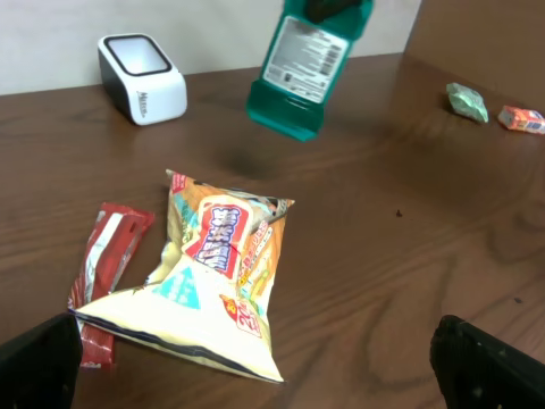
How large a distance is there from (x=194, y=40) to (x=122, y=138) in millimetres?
267

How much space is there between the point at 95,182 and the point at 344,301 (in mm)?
292

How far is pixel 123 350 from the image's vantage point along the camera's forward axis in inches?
10.39

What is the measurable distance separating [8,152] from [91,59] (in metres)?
0.220

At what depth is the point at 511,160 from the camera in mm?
630

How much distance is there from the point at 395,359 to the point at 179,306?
18.4 centimetres

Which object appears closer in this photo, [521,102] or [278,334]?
[278,334]

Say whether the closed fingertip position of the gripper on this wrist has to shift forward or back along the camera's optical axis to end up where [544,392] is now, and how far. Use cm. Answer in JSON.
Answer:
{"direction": "back", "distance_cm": 3.3}

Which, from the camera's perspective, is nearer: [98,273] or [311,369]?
[311,369]

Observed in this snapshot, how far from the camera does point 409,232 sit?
43.3 cm

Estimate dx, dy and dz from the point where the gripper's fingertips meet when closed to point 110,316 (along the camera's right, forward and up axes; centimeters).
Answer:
(-9.2, 12.1, -3.3)

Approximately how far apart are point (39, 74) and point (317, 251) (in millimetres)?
481

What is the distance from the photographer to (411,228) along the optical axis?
0.437 meters

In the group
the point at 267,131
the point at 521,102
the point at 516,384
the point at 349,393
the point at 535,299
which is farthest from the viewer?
the point at 521,102

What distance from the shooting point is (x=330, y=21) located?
0.292 m

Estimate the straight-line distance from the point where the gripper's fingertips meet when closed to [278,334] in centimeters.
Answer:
21.6

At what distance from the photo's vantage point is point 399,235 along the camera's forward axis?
1.390 feet

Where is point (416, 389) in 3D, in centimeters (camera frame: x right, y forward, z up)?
(10.9, 28.5, -14.1)

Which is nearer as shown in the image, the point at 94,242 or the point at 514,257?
the point at 94,242

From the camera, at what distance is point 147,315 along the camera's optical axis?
0.220 m

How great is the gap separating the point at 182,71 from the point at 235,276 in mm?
504

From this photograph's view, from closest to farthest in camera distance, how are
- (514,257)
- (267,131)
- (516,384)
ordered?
1. (516,384)
2. (514,257)
3. (267,131)

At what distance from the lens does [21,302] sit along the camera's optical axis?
27.6cm

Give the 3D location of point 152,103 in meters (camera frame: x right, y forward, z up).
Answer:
(-0.164, 0.494, 0.137)

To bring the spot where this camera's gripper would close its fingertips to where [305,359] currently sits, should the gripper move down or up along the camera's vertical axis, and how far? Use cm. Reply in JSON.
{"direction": "down", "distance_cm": 8.6}

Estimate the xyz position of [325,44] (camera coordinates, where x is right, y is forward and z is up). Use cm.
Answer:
(4.3, 30.4, 13.1)

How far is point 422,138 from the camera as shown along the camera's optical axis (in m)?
0.638
